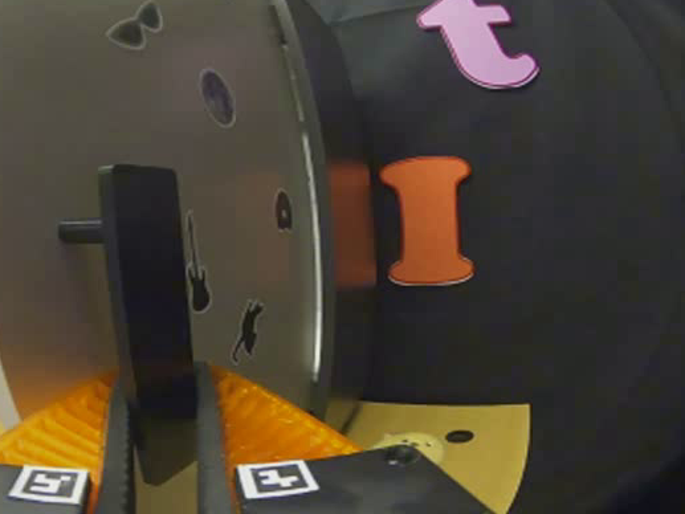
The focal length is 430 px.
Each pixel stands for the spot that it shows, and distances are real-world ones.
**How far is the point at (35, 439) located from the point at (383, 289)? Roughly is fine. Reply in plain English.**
The actual distance between the point at (35, 439) and the point at (383, 289) is close to 739 mm.

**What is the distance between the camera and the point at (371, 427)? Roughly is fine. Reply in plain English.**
The camera sees the point at (371, 427) at a depth of 740 mm.

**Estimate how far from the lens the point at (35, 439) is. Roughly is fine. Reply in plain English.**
The range from the camera to the point at (35, 439) is 80 mm.

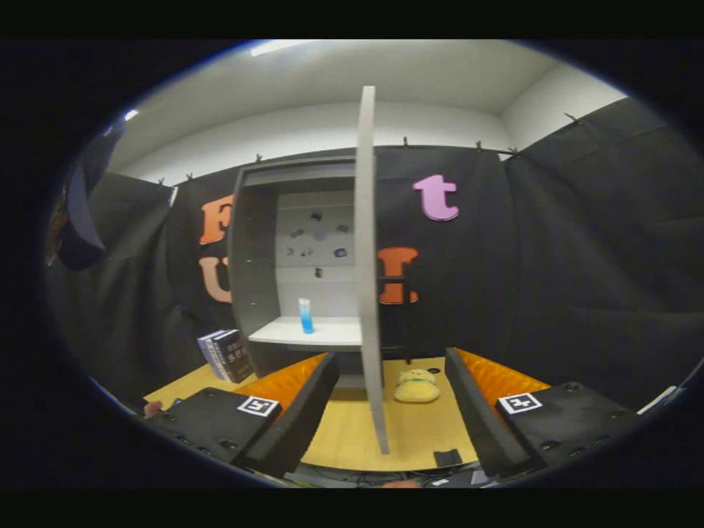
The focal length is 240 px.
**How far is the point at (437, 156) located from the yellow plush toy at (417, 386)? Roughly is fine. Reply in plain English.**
The actual distance between the point at (437, 156) and the yellow plush toy at (417, 386) is close to 879 mm.

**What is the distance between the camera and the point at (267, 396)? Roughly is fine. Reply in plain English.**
The camera sees the point at (267, 396) at a depth of 95 mm.

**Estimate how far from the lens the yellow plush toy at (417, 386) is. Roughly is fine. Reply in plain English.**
The range from the camera to the yellow plush toy at (417, 386) is 641 mm.

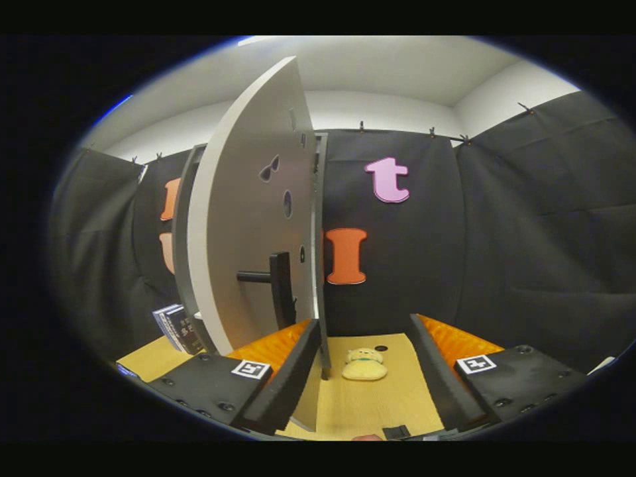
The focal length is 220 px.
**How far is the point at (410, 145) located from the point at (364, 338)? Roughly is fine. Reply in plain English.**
The actual distance between the point at (410, 145) and the point at (364, 338) is close to 853 mm.

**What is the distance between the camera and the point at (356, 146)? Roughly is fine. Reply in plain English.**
The camera sees the point at (356, 146) at a depth of 835 mm.

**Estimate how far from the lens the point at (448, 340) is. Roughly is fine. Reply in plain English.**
The range from the camera to the point at (448, 340) is 94 mm.

